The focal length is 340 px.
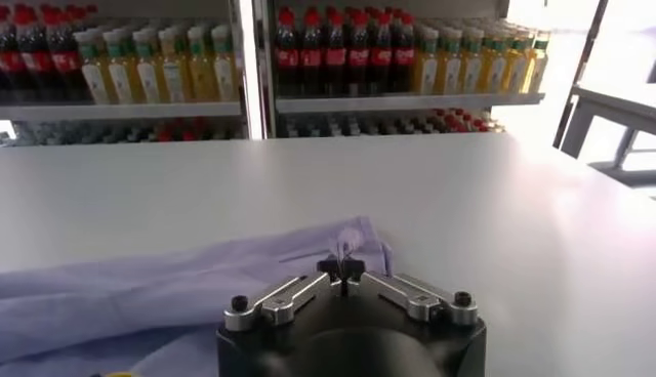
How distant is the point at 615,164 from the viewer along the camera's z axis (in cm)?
218.0

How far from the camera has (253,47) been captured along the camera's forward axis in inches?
33.98

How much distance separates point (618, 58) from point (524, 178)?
78.72 inches

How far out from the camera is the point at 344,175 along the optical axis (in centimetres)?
44.0

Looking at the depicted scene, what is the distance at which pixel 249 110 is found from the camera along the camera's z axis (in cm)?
93.4

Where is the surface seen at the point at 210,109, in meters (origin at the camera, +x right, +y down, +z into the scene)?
(-0.364, -0.251, 1.017)

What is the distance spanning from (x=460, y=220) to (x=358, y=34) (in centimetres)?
81.8

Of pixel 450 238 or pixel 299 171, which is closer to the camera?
pixel 450 238

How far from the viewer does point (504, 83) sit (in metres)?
1.111

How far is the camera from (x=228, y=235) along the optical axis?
0.327 metres

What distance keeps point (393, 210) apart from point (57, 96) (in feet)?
3.645

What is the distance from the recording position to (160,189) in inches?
15.95

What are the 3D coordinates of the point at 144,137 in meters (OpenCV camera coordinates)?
(-0.668, -0.195, 1.202)

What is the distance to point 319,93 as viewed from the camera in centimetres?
107.4

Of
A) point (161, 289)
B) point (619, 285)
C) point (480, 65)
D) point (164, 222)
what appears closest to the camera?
point (161, 289)

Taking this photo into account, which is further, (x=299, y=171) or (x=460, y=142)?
(x=460, y=142)

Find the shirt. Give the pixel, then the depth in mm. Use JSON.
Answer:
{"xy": [154, 292], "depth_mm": 236}

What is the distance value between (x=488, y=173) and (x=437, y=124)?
0.888m
